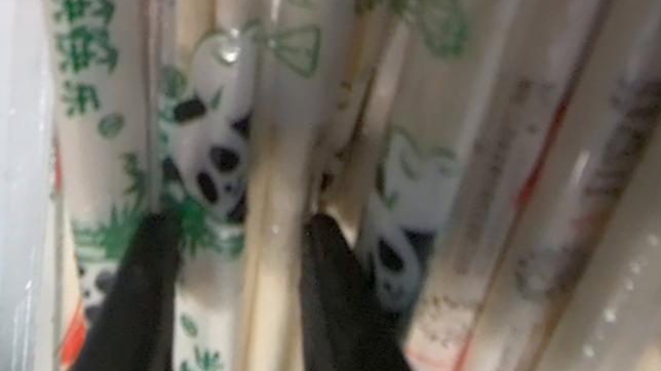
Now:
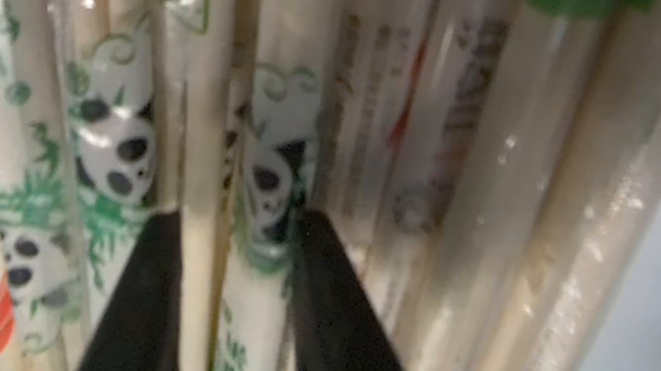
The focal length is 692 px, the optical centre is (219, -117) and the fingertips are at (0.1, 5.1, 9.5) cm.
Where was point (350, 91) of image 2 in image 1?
[478, 148]
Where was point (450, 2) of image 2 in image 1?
[603, 57]
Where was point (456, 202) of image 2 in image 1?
[591, 272]
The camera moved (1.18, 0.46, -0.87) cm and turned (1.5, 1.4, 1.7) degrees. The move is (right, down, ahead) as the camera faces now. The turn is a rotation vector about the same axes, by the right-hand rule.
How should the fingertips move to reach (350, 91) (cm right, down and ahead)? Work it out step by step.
Same point in image 1: (478, 148)
Lens distortion: small
Corrected for the turn = (478, 148) rotated by (-1.5, -1.4, -1.7) degrees = (469, 159)
Parallax in x = 469 - 350 = 119 px
Pixels from centre = 469 - 219 = 250 px
Depth = (focal length × move right - pixels from centre × move ahead) / parallax = (692 × 1.18 - 250 × (-0.87)) / 119 = (816.56 - (-217.5)) / 119 = 1034.06 / 119 = 8.7 cm
Right of the camera = (x - centre x) × depth / focal length = (350 - 219) × 8.7 / 692 = 1.6 cm
Down from the camera = (y - centre y) × depth / focal length = (91 - (-117)) × 8.7 / 692 = 2.6 cm
From the fingertips = (right, down, depth) - fingertips = (1.6, 2.6, 8.7) - (0.1, 5.1, 9.5) = (1.5, -2.5, -0.8) cm
Between the fingers? no
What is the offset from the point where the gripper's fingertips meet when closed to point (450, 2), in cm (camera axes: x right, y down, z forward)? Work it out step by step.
Same point in image 1: (603, 57)
Lens distortion: small
Corrected for the turn = (603, 57) rotated by (-1.5, -1.4, -1.7) degrees = (589, 63)
Parallax in x = 589 - 450 = 139 px
Pixels from centre = 589 - 219 = 370 px
Depth = (focal length × move right - pixels from centre × move ahead) / parallax = (692 × 1.18 - 370 × (-0.87)) / 139 = (816.56 - (-321.9)) / 139 = 1138.46 / 139 = 8.2 cm
Right of the camera = (x - centre x) × depth / focal length = (450 - 219) × 8.2 / 692 = 2.7 cm
Down from the camera = (y - centre y) × depth / focal length = (2 - (-117)) × 8.2 / 692 = 1.4 cm
From the fingertips = (right, down, depth) - fingertips = (2.7, 1.4, 8.2) - (0.1, 5.1, 9.5) = (2.6, -3.7, -1.3) cm
Between the fingers? no
